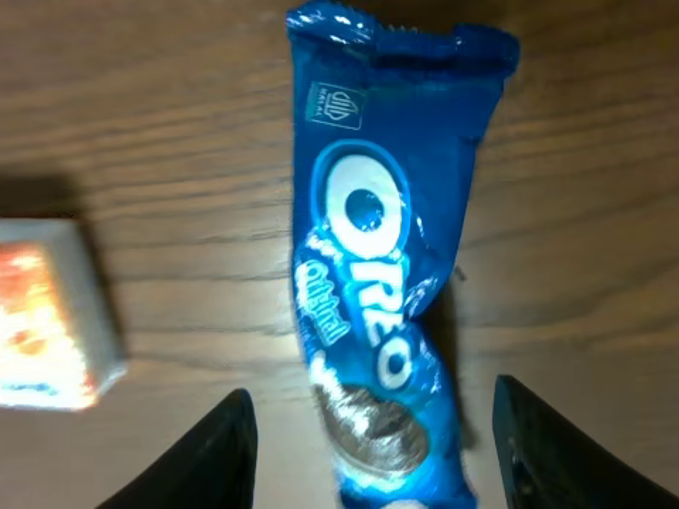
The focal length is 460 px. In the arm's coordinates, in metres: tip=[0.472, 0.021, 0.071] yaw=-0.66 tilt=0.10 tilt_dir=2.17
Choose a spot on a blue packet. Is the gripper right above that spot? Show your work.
Blue packet: at (398, 91)
Spot straight below the gripper: (374, 319)
Error right in the image ≈ 0.005 m
Error up in the image ≈ 0.062 m
Image right, in the arm's axes = (cos(yaw), sin(yaw)) = (cos(-0.66), sin(-0.66)) = (0.790, -0.613)
Image up, in the arm's axes = (-sin(yaw), cos(yaw)) = (0.613, 0.790)
Move = error right × image right + error up × image up = 0.005 × (0.790, -0.613) + 0.062 × (0.613, 0.790) = (0.042, 0.046) m
Goal = tip + move = (0.472, 0.021) + (0.042, 0.046) = (0.514, 0.067) m
Distance to move = √(0.042² + 0.046²) = 0.062 m
Lined up (within 0.02 m)? 0.062 ≥ 0.02, so no
